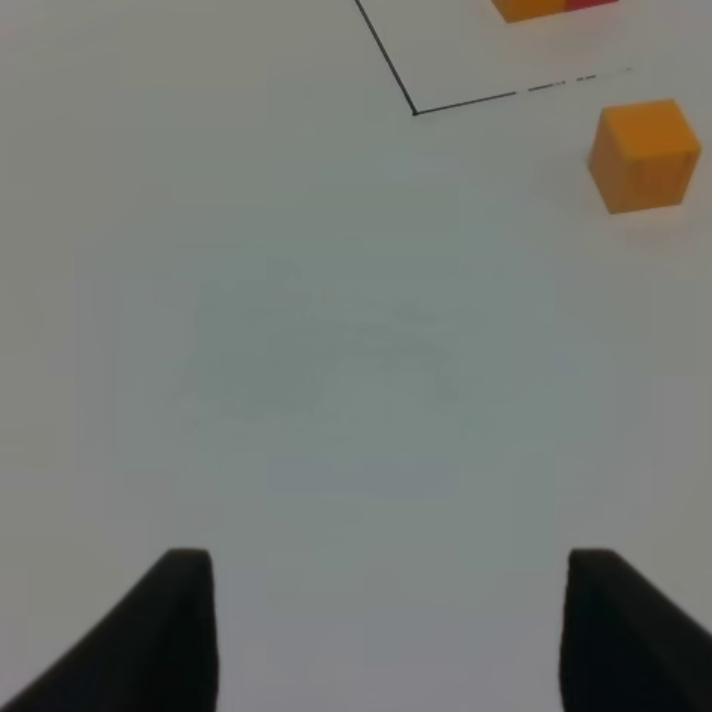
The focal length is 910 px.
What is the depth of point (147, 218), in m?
0.46
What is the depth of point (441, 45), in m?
0.55
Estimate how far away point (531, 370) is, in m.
0.40
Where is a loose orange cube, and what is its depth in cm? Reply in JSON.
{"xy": [643, 152], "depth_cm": 43.6}
